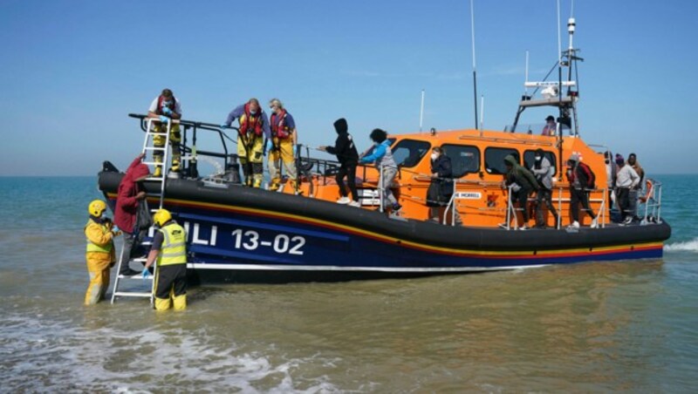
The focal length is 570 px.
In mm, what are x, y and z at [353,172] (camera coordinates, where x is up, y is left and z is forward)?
(304, -59, 6973)

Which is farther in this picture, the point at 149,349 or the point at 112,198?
the point at 112,198

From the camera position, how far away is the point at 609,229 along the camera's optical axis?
348 inches

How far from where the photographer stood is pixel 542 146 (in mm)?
8867

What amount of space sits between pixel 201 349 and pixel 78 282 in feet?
13.6

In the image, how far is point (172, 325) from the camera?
17.8 feet

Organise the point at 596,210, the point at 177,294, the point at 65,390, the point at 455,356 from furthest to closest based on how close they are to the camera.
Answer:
the point at 596,210, the point at 177,294, the point at 455,356, the point at 65,390

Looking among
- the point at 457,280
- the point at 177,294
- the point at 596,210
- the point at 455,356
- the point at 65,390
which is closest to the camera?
the point at 65,390

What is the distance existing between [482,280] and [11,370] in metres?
5.46

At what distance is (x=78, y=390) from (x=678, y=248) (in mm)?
12761

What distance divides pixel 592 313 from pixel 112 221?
17.8 ft

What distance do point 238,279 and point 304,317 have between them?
1.29 metres

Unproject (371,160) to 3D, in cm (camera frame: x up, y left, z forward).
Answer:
(45, -28, 715)

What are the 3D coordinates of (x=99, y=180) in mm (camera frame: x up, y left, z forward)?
(191, 2809, 6410)

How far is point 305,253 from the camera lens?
22.0 feet

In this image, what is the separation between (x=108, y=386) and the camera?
3990mm

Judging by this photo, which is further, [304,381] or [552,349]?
[552,349]

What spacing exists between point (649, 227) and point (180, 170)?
24.5ft

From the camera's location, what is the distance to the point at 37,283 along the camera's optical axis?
7.95m

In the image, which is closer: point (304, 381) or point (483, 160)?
point (304, 381)

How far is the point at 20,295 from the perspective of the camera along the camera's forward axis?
702cm

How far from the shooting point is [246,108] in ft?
22.2

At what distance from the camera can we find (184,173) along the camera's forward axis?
22.5ft
